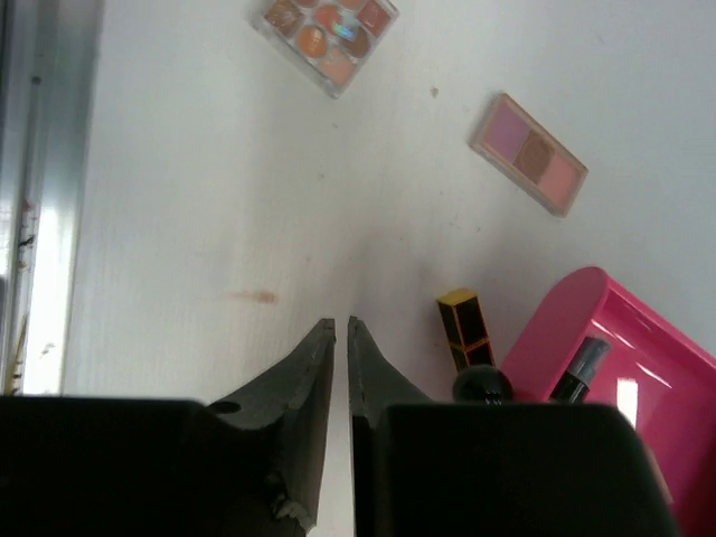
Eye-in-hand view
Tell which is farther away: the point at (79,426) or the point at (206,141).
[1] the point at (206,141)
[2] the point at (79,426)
1
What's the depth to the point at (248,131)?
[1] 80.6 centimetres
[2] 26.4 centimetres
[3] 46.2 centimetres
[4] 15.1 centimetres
2
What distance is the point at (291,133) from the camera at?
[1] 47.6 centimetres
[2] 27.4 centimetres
2
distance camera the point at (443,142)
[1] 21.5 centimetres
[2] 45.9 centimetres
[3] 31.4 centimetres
3
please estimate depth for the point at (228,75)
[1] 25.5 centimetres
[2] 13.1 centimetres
1
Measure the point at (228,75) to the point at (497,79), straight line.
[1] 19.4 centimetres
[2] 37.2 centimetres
1
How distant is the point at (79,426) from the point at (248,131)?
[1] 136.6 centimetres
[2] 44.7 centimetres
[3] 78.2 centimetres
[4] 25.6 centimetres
4
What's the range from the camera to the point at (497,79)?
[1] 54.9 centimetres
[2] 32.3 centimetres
2
